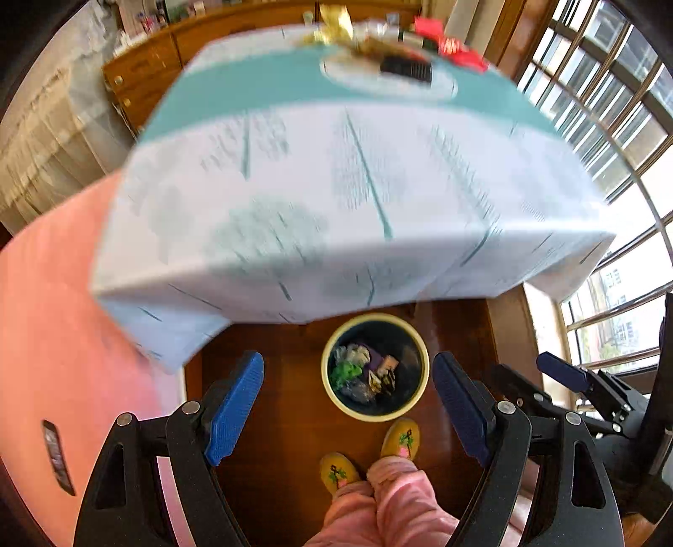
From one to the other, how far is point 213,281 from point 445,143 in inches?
9.90

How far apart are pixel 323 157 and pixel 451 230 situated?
12.2cm

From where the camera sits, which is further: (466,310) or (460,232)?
(466,310)

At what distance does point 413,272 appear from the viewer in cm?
23.1

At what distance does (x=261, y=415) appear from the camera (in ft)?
2.387

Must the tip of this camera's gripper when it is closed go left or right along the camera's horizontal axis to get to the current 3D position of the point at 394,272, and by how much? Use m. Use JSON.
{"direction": "right", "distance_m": 0.043}

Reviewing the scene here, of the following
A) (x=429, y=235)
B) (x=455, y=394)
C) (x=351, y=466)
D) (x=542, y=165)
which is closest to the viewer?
(x=455, y=394)

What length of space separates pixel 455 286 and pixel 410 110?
8.44 inches

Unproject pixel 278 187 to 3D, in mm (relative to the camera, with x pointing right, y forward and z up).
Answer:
(-53, 190, 79)

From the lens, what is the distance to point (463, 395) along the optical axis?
0.260ft

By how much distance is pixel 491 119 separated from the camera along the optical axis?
253 mm

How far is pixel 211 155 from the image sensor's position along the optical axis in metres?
0.202

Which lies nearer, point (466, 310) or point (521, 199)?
point (521, 199)

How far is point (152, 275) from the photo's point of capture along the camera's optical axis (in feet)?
0.536

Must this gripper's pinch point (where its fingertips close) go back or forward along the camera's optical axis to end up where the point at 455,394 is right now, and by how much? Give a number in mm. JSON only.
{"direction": "back", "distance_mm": 46}

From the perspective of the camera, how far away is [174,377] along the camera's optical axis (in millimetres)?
437

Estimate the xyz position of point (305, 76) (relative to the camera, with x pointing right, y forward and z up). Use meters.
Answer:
(-0.053, 0.258, 0.283)

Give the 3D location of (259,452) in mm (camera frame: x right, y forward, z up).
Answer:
(-275, 681, -530)

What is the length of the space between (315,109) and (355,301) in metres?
0.214

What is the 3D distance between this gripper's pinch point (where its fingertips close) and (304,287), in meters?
0.102

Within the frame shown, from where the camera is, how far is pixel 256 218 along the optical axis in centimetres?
18.0

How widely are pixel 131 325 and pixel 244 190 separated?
18.9 cm

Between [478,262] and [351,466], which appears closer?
[478,262]

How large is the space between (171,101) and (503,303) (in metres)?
0.945

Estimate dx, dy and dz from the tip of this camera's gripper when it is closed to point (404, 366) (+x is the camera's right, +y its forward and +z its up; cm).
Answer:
(16.1, 53.4, -17.7)

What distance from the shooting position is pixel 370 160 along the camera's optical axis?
0.204m

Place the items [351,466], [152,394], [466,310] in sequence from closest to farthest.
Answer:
[152,394], [351,466], [466,310]
